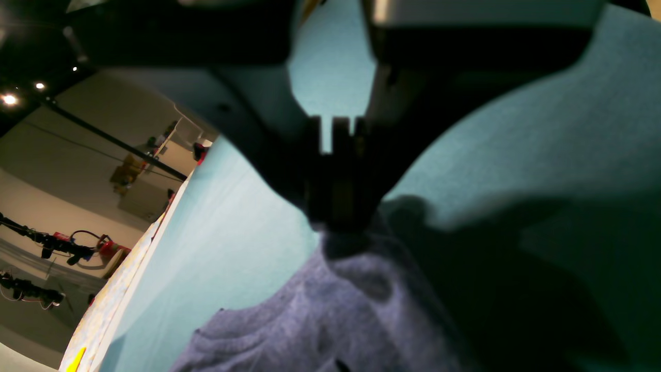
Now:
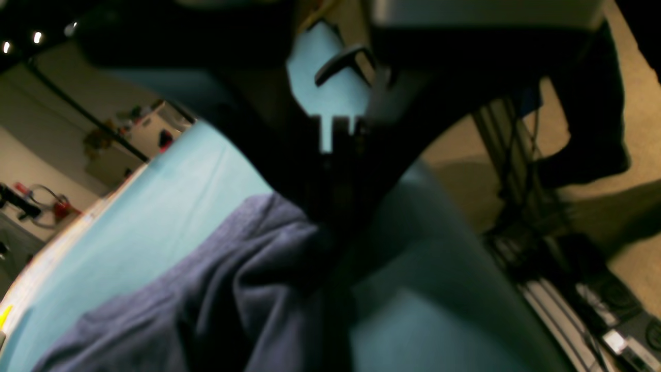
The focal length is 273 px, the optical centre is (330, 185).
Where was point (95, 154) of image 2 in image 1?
[124, 190]
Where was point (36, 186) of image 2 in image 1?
[75, 232]
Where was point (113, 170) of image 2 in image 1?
[146, 202]
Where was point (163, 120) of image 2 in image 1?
[178, 145]
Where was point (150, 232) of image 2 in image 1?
[250, 223]
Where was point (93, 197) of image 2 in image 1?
[133, 230]
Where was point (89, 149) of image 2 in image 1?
[117, 187]
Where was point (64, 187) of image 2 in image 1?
[102, 228]
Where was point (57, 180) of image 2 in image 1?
[94, 222]
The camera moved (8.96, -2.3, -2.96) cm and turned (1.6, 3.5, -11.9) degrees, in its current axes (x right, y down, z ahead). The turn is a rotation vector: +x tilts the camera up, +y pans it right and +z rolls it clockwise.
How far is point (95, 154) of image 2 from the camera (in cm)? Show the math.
Same point in image 1: (124, 190)
Lens distortion: small
Corrected for the turn = (124, 190) rotated by (-1.6, -3.5, 11.9) degrees = (100, 152)
Shift in x = 100 − 95 = 5 px, too small to triangulate
Estimated depth ≈ 398.2 cm
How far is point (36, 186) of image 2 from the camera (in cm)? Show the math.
Same point in image 1: (75, 232)
Lens distortion: small
Corrected for the turn = (75, 232) rotated by (-1.6, -3.5, 11.9) degrees = (36, 184)
Shift in y = 184 − 186 = -2 px, too small to triangulate
Estimated depth ≈ 325.5 cm
